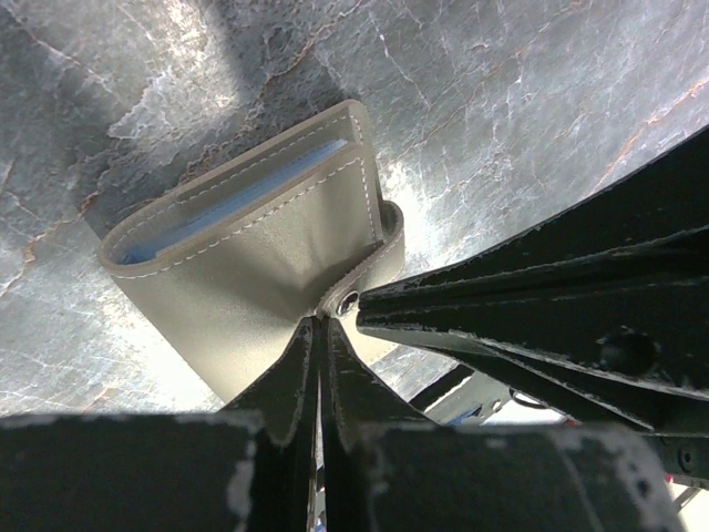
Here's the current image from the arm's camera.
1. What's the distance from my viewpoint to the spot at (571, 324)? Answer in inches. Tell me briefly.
The spot at (571, 324) sits about 3.8 inches away.
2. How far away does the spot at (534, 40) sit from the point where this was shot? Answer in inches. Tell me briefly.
I'd estimate 6.6 inches.
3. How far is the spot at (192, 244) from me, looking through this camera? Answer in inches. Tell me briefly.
Looks like 4.5 inches.
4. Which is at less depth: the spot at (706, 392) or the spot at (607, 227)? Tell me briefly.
The spot at (706, 392) is the nearer one.
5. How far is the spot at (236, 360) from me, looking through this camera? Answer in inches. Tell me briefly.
5.8 inches or so.
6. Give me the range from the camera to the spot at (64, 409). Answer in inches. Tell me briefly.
Depth: 5.7 inches.
